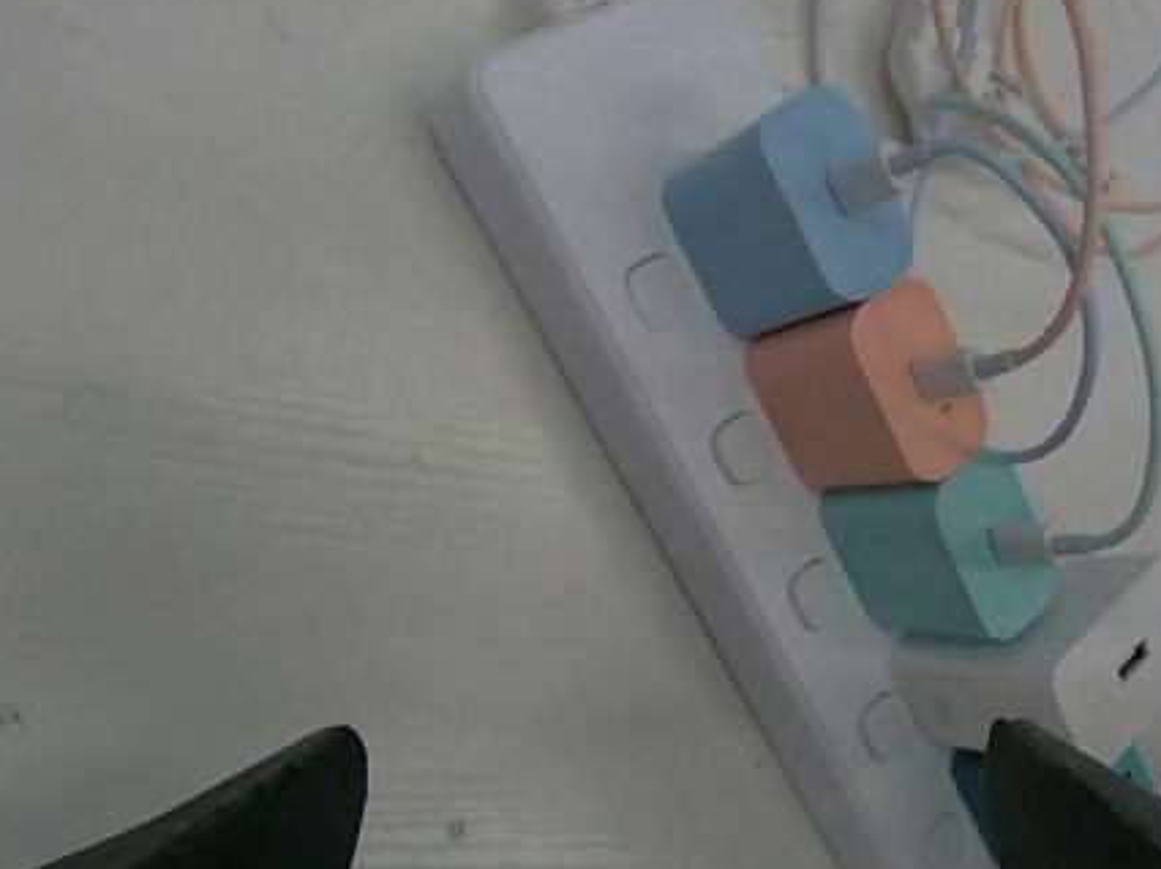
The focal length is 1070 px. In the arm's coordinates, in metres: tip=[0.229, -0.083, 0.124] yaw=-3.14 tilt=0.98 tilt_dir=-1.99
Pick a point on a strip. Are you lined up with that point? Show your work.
Strip: pixel (636, 197)
Where the gripper would land if it went straight down: (434, 673)
Error right in the picture ≈ 0.034 m
Error up in the picture ≈ 0.107 m
Picture right, in the arm's axes = (cos(yaw), sin(yaw)) = (cos(-3.14), sin(-3.14)) = (-1.000, -0.002)
Picture up, in the arm's axes = (-sin(yaw), cos(yaw)) = (0.002, -1.000)
Move = error right × picture right + error up × picture up = 0.034 × (-1.000, -0.002) + 0.107 × (0.002, -1.000) = (-0.034, -0.107) m
Target = tip + move = (0.229, -0.083) + (-0.034, -0.107) = (0.195, -0.190) m
Distance to move = √((-0.034)² + (-0.107)²) = 0.112 m
Lined up (within 0.02 m)? 0.112 ≥ 0.02, so no
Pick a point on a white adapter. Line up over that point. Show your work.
White adapter: pixel (1072, 671)
Where the gripper would land if it went straight down: (434, 673)
Error right in the picture ≈ 0.117 m
Error up in the picture ≈ 0.002 m
Picture right, in the arm's axes = (cos(yaw), sin(yaw)) = (cos(-3.14), sin(-3.14)) = (-1.000, -0.002)
Picture up, in the arm's axes = (-sin(yaw), cos(yaw)) = (0.002, -1.000)
Move = error right × picture right + error up × picture up = 0.117 × (-1.000, -0.002) + 0.002 × (0.002, -1.000) = (-0.117, -0.002) m
Target = tip + move = (0.229, -0.083) + (-0.117, -0.002) = (0.112, -0.085) m
Distance to move = √((-0.117)² + (-0.002)²) = 0.117 m
Lined up before moving (within 0.02 m)? 0.117 ≥ 0.02, so no
